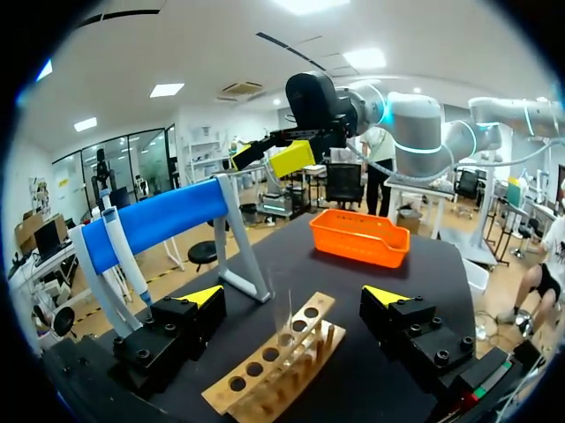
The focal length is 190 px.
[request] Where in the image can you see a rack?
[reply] 278,363
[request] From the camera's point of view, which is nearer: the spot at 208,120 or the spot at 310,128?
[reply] The spot at 310,128
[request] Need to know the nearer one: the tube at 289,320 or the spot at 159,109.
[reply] The tube at 289,320
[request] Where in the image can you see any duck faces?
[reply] Duck faces not visible
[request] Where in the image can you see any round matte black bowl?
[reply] Not in view
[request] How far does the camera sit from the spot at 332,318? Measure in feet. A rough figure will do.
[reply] 1 ft
